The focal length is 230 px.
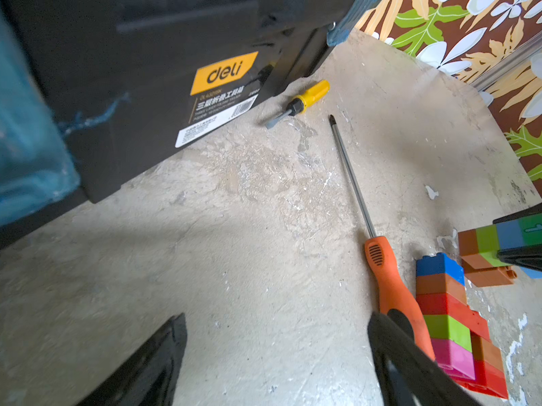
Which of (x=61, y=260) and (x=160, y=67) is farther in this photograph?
(x=61, y=260)

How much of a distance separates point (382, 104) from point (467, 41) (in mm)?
469

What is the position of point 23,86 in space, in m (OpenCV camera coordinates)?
(-0.052, -0.023, 0.050)

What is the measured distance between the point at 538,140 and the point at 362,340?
87.1 cm

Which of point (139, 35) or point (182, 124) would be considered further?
point (182, 124)

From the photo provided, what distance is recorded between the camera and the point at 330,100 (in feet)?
0.974

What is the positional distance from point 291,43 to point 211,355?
0.206 m

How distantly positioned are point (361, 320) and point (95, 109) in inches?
8.66

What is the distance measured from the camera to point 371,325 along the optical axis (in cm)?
9.5

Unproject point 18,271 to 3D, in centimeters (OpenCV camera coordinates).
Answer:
(-12.6, 3.2, 12.0)

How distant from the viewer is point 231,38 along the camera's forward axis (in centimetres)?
9.6

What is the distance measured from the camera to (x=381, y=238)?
212 millimetres

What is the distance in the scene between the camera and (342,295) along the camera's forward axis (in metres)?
0.197

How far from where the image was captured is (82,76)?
62mm

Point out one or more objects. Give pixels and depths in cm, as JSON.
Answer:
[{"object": "orange brick", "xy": [482, 274], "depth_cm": 27.2}, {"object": "orange-handled screwdriver", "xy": [391, 277], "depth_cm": 20.0}]

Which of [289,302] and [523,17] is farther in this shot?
[523,17]

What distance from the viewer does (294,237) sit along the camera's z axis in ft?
0.646

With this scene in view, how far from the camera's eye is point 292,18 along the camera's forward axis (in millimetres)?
123
